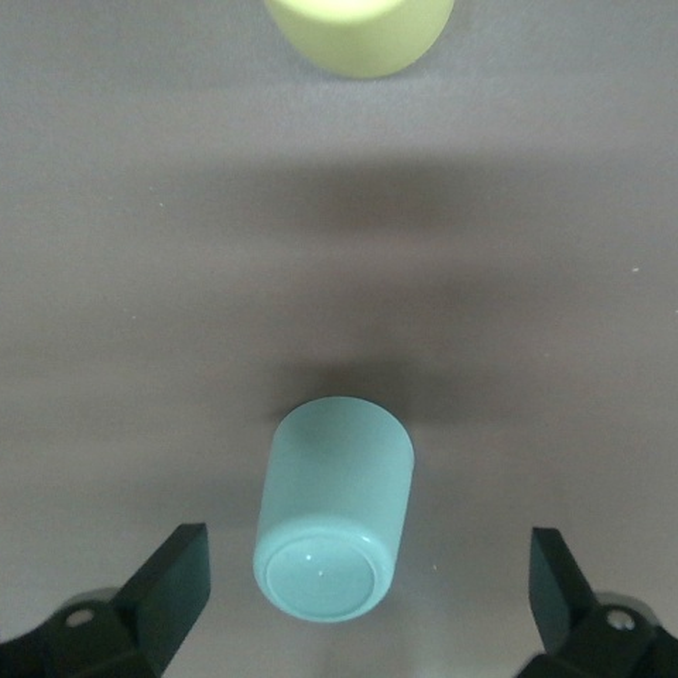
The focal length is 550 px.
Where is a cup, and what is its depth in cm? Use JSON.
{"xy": [335, 516], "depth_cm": 21.2}
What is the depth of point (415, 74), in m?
0.220
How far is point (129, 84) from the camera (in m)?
0.219
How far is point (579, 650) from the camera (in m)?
0.096
